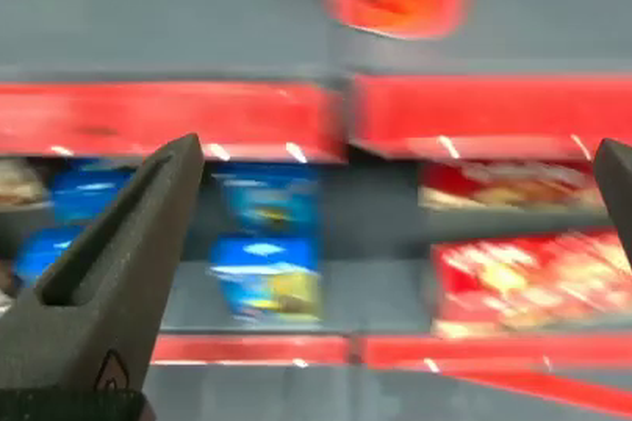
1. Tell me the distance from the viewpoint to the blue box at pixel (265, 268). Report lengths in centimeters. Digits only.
49.0
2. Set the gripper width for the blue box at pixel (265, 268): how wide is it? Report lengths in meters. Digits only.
0.096
